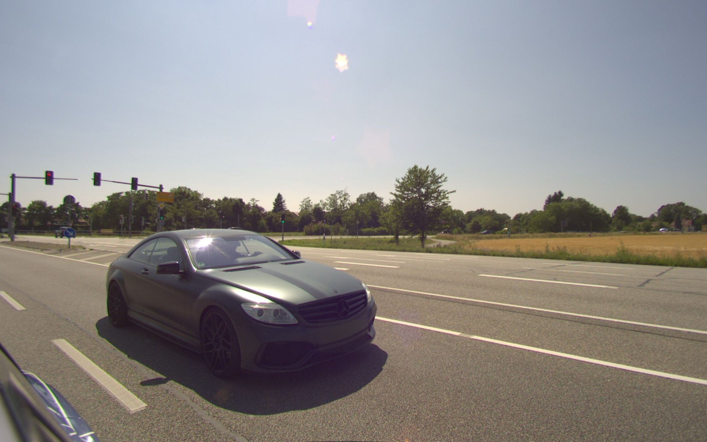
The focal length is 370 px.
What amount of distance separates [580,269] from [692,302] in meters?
5.72

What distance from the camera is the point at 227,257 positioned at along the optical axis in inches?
214

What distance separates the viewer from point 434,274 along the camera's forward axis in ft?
33.9

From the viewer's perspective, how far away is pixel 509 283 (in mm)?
8368

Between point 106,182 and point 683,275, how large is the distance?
46737 mm

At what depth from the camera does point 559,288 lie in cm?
771

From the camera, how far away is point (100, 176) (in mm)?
39188

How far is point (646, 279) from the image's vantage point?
918 centimetres

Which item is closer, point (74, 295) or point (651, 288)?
point (651, 288)

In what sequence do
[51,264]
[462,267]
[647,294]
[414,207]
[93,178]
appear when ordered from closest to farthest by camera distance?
[647,294] → [462,267] → [51,264] → [414,207] → [93,178]

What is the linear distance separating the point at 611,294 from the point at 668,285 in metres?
2.13

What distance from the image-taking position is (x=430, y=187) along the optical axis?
32.4 m

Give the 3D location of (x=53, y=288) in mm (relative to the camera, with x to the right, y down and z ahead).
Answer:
(-7263, 1639, 9049)

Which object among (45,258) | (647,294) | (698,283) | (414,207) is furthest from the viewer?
(414,207)

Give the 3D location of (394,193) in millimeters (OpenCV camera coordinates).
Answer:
(4293, -2313, 33821)

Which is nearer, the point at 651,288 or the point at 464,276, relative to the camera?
the point at 651,288

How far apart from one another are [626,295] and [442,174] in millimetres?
26433

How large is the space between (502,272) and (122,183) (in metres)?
43.1

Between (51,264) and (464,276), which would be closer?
(464,276)

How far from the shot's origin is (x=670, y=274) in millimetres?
10858

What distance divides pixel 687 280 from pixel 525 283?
14.4 feet

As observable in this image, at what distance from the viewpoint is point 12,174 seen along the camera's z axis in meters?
35.2

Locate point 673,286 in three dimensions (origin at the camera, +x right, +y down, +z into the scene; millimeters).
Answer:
(7132, 1413, 8047)
